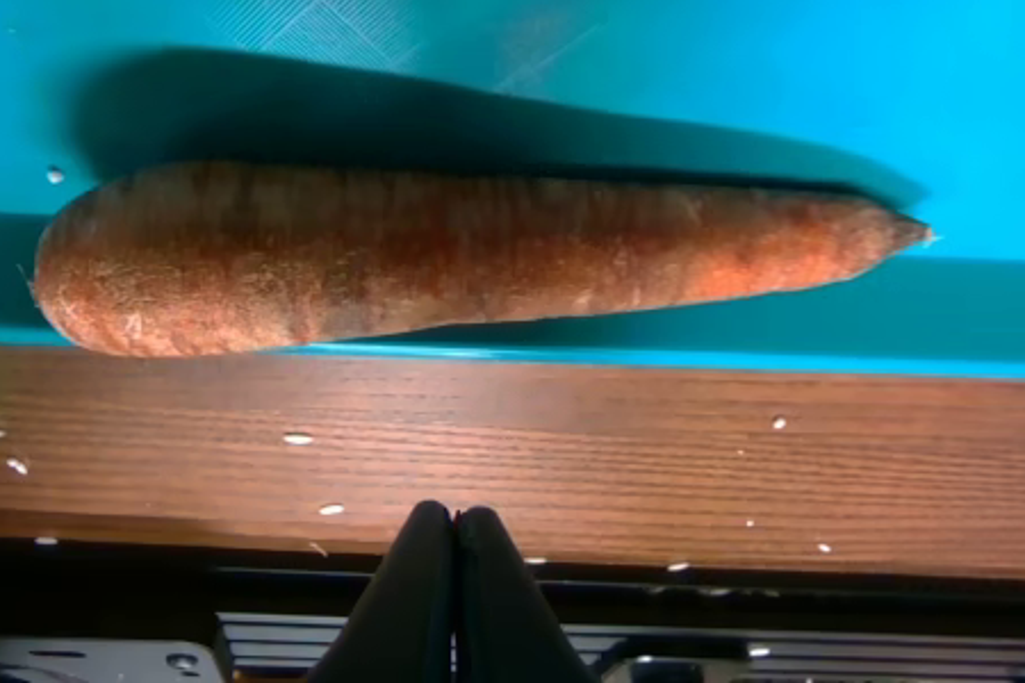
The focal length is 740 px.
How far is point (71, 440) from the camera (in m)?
0.177
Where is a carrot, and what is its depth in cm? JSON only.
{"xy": [217, 258], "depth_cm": 9.2}
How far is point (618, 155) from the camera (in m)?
0.108
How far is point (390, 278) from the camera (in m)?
0.096
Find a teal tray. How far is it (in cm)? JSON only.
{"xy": [887, 30], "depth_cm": 9.3}
